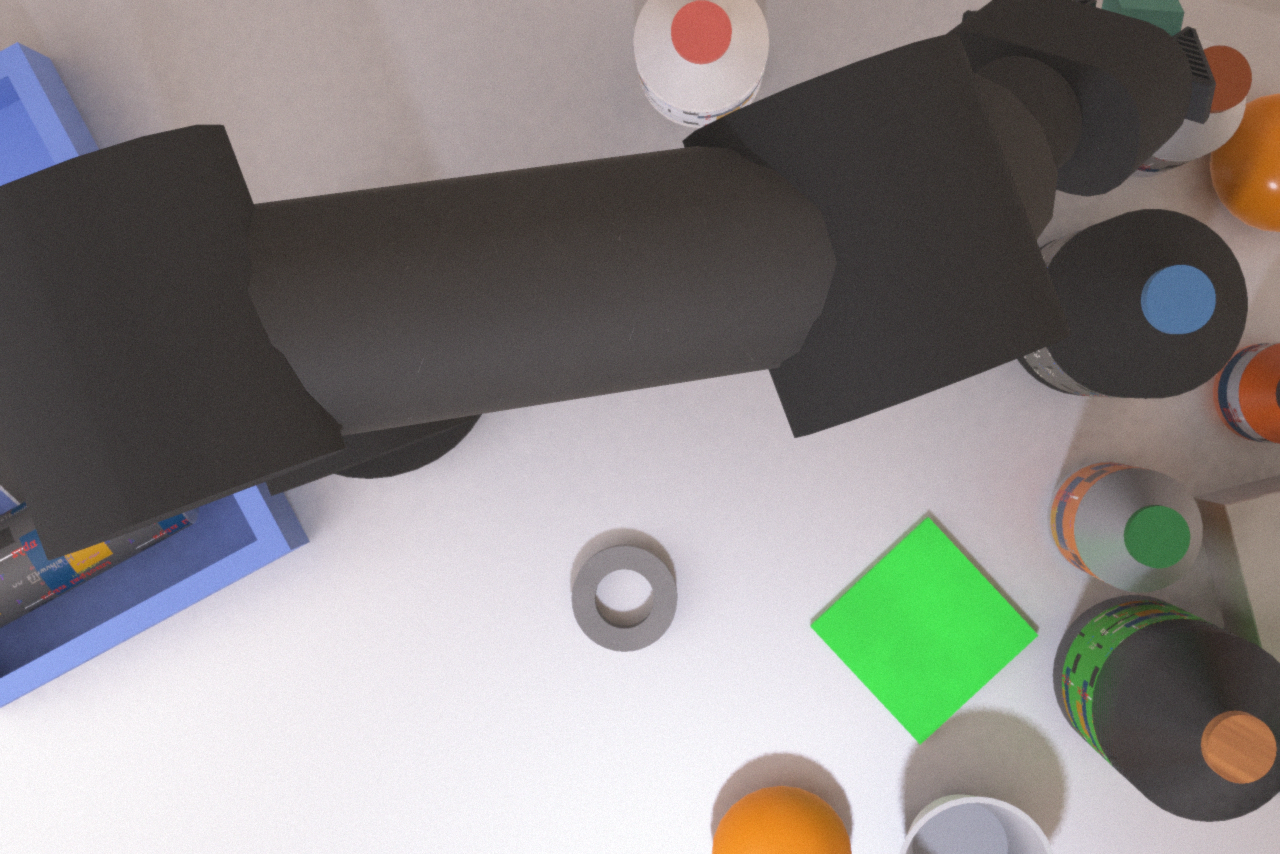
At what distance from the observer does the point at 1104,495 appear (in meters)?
1.429

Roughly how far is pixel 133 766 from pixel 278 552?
17.0 centimetres

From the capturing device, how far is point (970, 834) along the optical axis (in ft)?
5.145

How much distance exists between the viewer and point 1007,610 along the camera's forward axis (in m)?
1.561

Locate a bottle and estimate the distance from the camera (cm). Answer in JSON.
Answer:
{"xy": [1142, 307], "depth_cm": 127.0}

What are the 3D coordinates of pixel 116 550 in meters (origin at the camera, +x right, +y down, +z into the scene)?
(-0.276, 0.065, 1.523)

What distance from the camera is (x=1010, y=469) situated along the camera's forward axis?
1.569 m

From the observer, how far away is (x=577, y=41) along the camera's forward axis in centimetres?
156.9

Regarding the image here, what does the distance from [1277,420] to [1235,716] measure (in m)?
0.252

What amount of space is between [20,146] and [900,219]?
2.438ft

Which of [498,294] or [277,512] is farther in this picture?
[277,512]

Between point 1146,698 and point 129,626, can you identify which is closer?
point 1146,698

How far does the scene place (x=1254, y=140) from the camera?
150.1 centimetres

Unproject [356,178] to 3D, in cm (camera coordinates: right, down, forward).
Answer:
(-15.5, -13.5, 157.3)

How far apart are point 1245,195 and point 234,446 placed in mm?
765

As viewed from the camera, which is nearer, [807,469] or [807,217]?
[807,217]

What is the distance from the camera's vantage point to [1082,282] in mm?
1319

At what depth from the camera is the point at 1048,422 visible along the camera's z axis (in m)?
1.568
